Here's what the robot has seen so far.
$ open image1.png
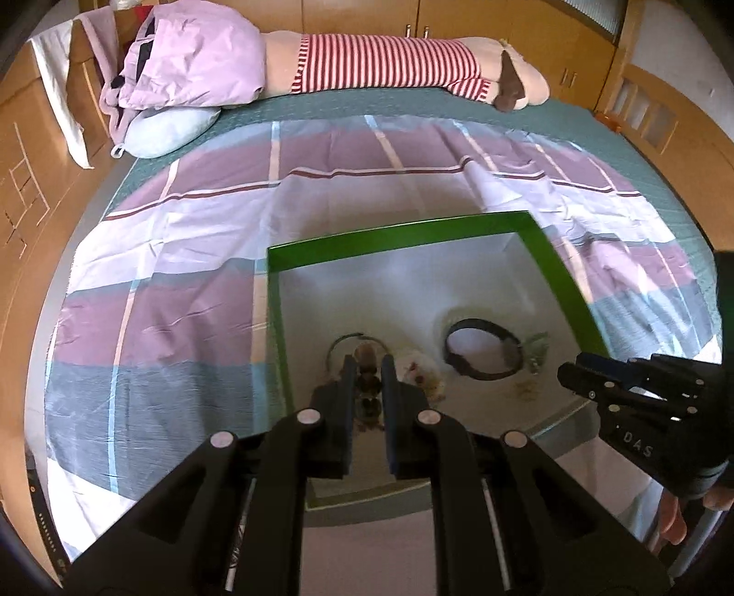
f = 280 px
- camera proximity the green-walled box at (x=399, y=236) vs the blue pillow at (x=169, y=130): The green-walled box
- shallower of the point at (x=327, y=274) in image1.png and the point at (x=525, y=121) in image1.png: The point at (x=327, y=274) in image1.png
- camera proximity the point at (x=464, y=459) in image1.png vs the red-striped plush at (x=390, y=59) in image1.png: The point at (x=464, y=459) in image1.png
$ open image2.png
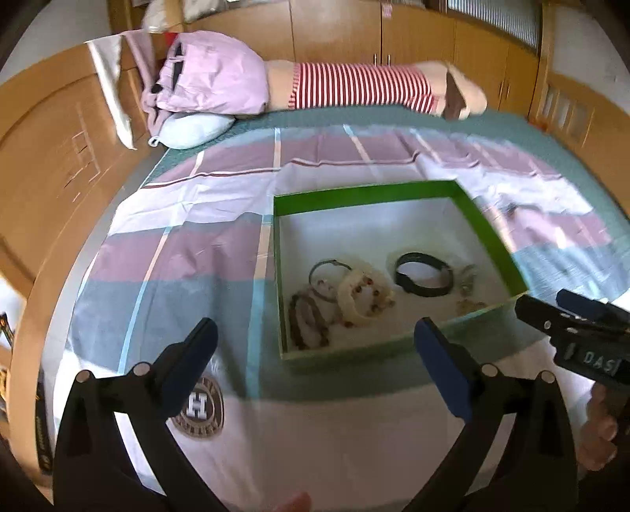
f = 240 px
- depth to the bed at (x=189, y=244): 357 mm
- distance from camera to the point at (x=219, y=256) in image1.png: 310 mm
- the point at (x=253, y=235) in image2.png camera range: 361 mm
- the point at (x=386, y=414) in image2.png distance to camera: 196 mm
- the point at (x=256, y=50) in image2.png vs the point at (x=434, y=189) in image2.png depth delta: 416 mm
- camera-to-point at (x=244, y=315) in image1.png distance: 271 mm
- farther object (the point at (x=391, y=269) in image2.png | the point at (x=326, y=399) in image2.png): The point at (x=391, y=269) in image2.png
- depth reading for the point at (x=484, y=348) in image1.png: 260 mm
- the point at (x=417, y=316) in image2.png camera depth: 261 mm
